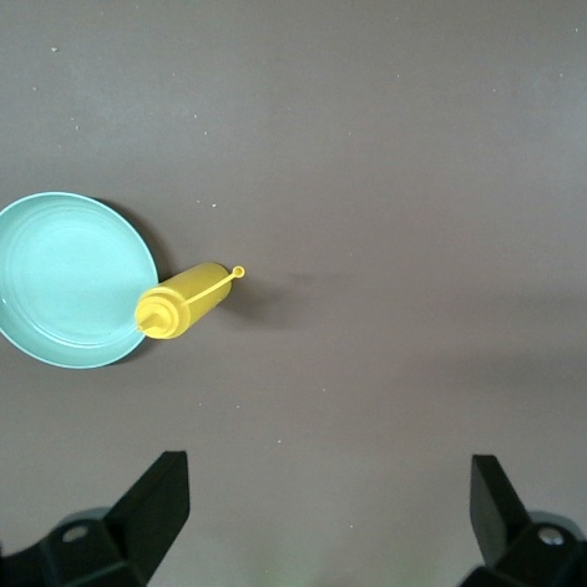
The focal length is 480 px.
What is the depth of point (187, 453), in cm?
60.1
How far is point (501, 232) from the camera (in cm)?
54.5
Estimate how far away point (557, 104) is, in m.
0.516
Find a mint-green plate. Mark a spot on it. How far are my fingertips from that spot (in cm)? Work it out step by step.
Where the fingertips would meet: at (334, 465), depth ~ 16.4 cm
Mint-green plate: at (65, 268), depth ~ 54.5 cm
Ahead = object depth - fingertip depth = 54.5 - 16.4 = 38.1 cm
Right of the fingertips ~ -33.1 cm
Down from the fingertips ~ -8.4 cm
Total distance = sqrt(ahead**2 + right**2 + down**2) = sqrt(38.1**2 + (-33.1)**2 + (-8.4)**2) = 51.2 cm
